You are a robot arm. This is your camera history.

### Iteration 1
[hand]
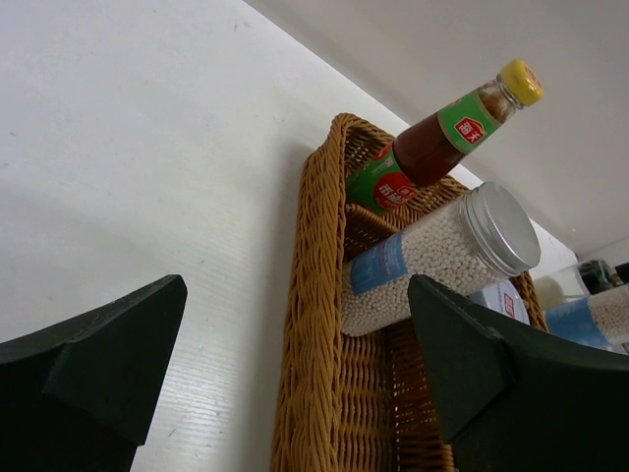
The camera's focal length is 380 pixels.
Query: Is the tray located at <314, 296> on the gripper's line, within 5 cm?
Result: no
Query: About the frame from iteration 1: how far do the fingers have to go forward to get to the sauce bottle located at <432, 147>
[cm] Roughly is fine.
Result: around 17 cm

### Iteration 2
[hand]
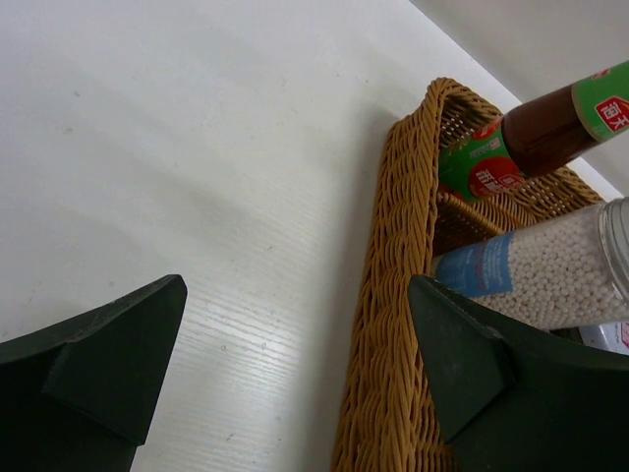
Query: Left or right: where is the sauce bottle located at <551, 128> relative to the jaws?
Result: right
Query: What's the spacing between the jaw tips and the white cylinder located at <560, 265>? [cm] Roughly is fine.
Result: around 13 cm
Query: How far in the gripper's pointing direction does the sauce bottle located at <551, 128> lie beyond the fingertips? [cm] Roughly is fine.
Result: around 13 cm
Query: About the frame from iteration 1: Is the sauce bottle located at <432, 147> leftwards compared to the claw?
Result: no
